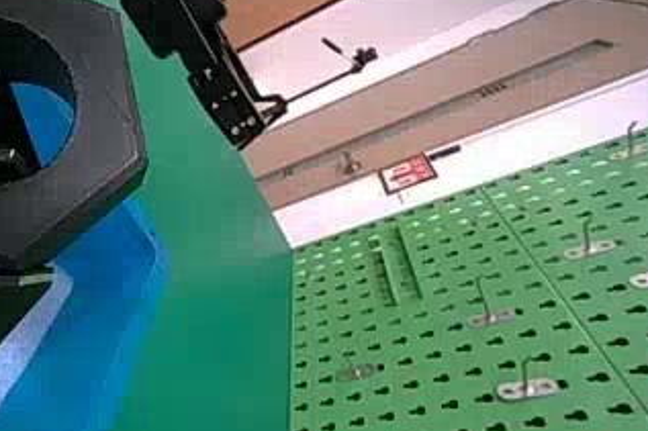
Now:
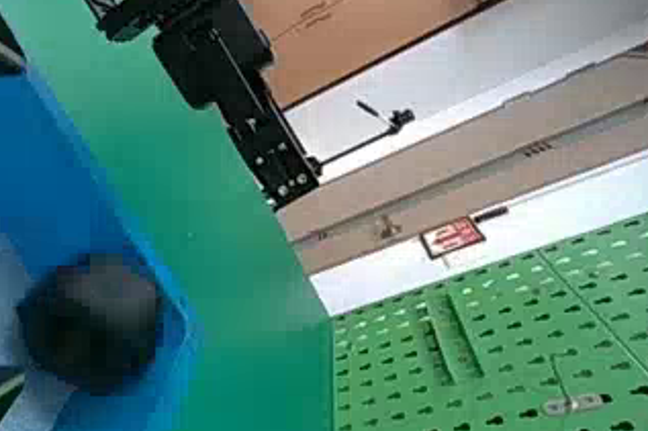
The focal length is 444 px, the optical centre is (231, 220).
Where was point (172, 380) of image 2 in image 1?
[145, 297]
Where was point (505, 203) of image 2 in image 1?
[458, 141]
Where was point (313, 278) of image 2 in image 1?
[277, 213]
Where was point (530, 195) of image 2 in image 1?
[481, 134]
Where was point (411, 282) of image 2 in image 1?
[367, 217]
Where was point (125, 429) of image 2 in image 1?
[107, 336]
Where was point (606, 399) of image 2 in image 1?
[518, 312]
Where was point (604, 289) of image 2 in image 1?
[530, 220]
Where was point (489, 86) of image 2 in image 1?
[455, 23]
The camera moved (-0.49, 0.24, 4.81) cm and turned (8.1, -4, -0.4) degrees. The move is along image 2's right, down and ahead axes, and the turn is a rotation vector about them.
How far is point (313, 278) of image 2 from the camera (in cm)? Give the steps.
In image 1: (277, 213)
Lens distortion: small
Without the rotation = (277, 213) rotated by (-8.1, 4, 0.4) degrees = (309, 277)
Shift in x = 309 - 313 = -4 px, too small to triangulate
Depth ≈ 163.3 cm
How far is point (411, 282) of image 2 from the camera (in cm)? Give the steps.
In image 1: (367, 217)
Lens distortion: small
Without the rotation = (367, 217) rotated by (-8.1, 4, 0.4) degrees = (403, 282)
Shift in x = 403 - 411 = -8 px, too small to triangulate
Depth ≈ 132.5 cm
